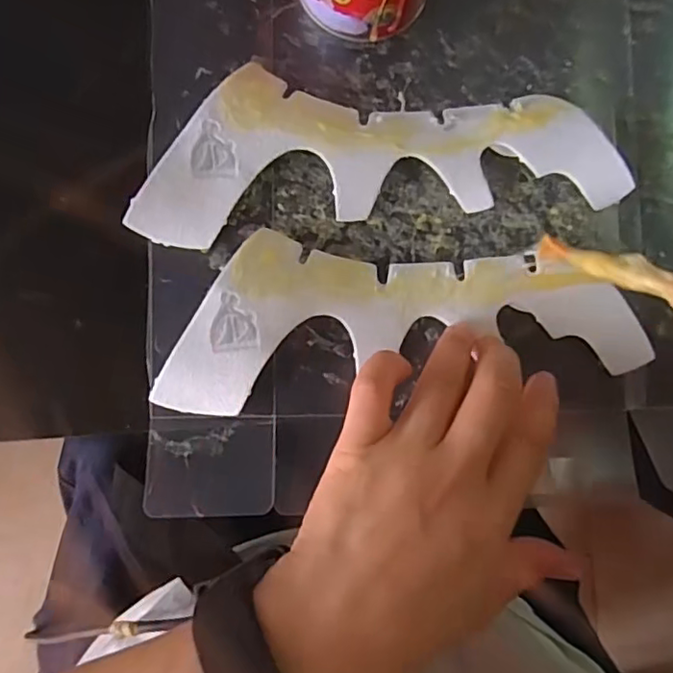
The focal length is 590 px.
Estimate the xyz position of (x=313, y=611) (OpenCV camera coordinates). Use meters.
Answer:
(-0.008, 0.092, 0.197)

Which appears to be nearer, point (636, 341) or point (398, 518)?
point (398, 518)

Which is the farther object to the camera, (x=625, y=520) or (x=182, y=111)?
(x=625, y=520)

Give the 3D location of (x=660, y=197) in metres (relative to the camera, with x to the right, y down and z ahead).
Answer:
(0.155, -0.066, 0.283)

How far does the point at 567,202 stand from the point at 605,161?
24mm

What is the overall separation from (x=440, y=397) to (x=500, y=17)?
19.0 cm

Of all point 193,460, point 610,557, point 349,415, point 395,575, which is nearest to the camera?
point 395,575

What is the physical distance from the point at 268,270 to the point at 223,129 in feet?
0.219

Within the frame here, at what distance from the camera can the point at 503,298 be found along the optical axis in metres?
0.275

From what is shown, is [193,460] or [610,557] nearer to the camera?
[193,460]

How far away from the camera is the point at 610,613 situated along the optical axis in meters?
1.000

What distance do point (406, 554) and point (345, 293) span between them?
11.5 centimetres

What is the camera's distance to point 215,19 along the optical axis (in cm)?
27.5

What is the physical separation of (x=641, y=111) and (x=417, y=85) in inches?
4.29

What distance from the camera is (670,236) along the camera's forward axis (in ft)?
0.923

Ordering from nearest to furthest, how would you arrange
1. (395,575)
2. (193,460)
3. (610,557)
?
(395,575), (193,460), (610,557)

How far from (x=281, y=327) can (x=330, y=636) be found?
4.85 inches

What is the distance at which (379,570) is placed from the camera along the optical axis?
20.2cm

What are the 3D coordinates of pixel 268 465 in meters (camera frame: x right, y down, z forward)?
(-0.030, 0.057, 0.261)

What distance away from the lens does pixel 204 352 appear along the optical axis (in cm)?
25.5

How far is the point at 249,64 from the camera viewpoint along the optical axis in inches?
10.87

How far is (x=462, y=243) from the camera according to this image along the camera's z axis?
280 millimetres

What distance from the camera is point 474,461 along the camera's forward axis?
215mm
